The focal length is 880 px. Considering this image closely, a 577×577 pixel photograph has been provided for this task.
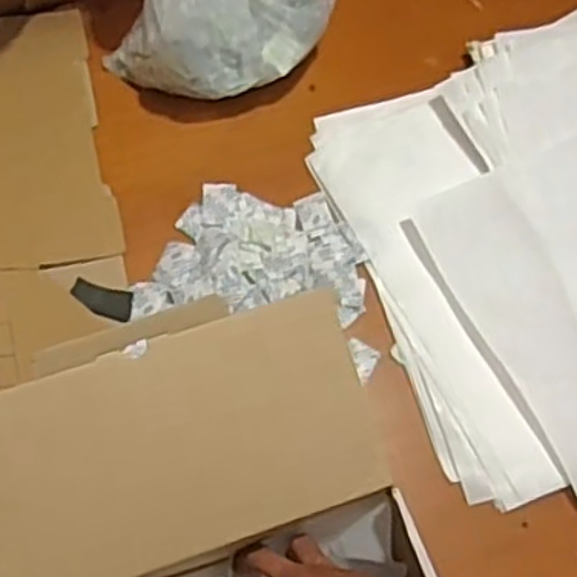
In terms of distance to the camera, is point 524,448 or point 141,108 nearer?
point 524,448

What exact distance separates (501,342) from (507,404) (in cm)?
5.0

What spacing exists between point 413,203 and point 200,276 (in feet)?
0.657

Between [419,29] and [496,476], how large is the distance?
43.1 cm

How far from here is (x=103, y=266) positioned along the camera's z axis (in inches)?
29.72

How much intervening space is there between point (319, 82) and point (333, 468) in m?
0.403

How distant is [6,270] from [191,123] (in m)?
0.222

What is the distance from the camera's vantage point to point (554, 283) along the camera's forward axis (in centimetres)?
76.9

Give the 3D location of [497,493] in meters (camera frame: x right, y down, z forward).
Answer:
(0.161, 0.161, 0.719)

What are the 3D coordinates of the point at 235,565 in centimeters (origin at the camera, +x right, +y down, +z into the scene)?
(-4.1, 20.8, 65.8)

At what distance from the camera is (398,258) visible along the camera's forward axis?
2.563 feet

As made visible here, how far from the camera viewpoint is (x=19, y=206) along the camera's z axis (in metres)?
0.759

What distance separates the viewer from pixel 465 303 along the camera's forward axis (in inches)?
29.77

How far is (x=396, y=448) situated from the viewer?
2.436 feet

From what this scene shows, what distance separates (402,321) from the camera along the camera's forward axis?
75.8cm

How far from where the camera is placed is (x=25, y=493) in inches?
22.16

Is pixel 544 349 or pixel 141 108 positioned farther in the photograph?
pixel 141 108

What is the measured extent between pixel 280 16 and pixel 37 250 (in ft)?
0.981

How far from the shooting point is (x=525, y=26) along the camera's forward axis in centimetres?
88.6

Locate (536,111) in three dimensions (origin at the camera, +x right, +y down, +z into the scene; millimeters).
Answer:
(221, -160, 840)
